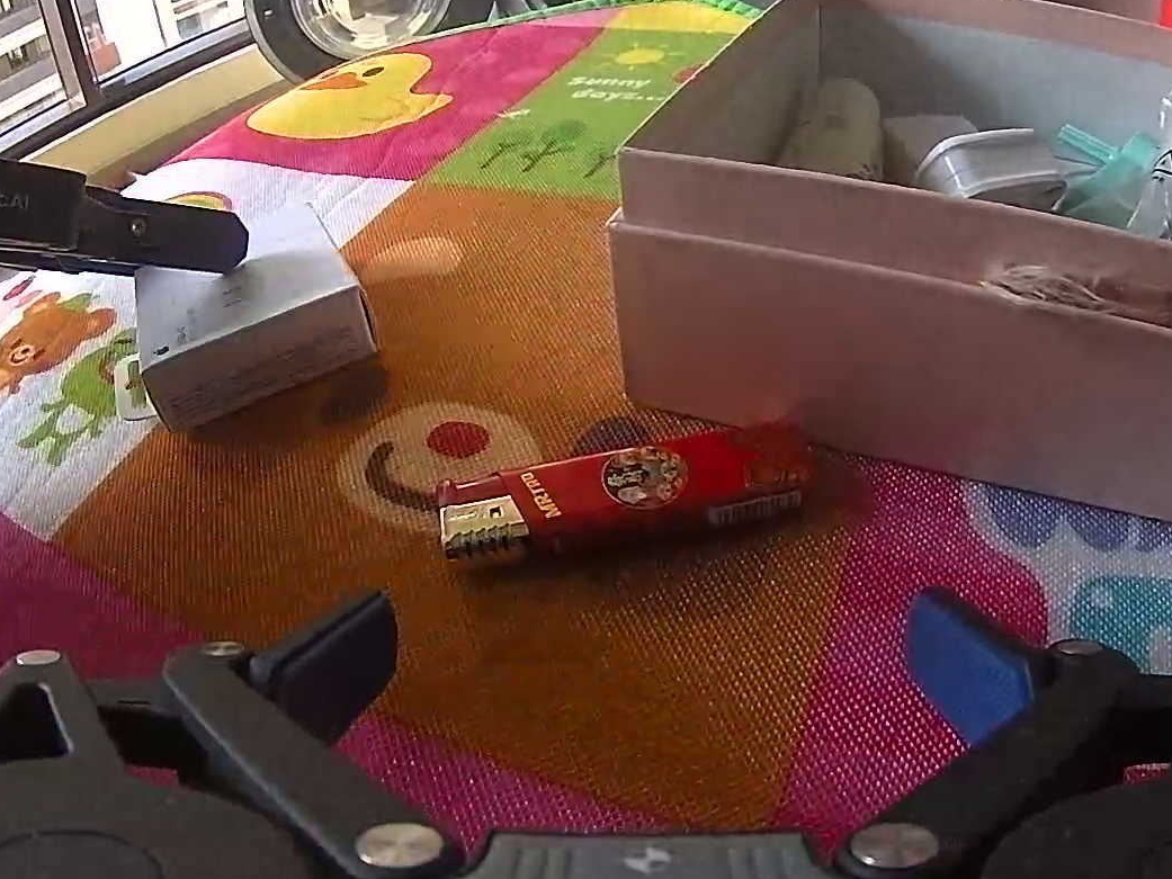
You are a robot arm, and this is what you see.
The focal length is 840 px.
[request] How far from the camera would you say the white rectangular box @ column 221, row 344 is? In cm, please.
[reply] approx. 20.3 centimetres
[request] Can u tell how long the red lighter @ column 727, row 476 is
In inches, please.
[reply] approx. 3.1 inches
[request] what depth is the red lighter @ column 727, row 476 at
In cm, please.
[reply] approx. 17.6 centimetres
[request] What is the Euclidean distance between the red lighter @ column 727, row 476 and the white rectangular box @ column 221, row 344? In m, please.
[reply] approx. 0.137 metres
